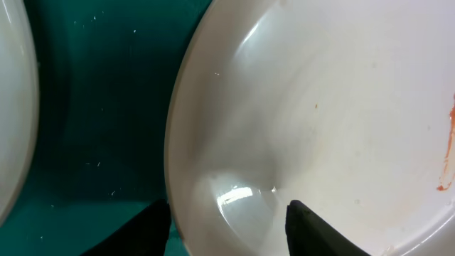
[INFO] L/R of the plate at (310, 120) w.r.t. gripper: right
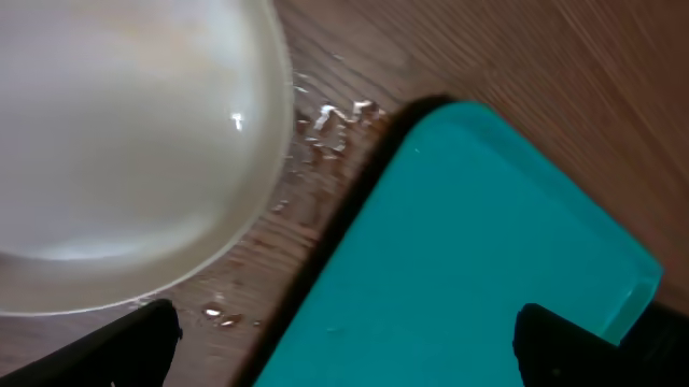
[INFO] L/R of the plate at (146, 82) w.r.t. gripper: left
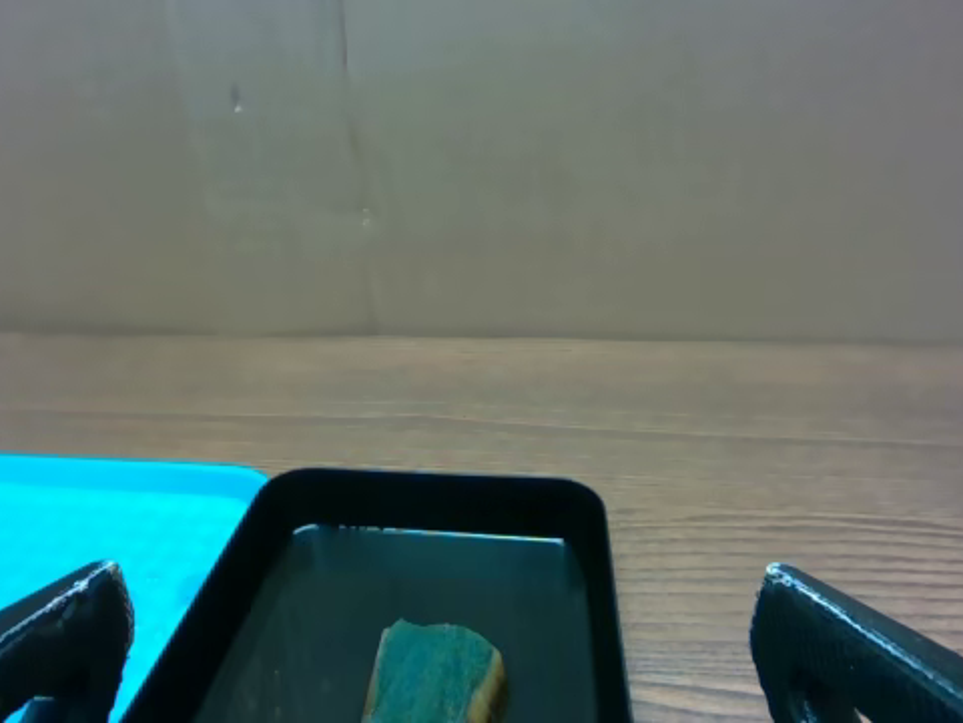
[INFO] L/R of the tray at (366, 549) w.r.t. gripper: left
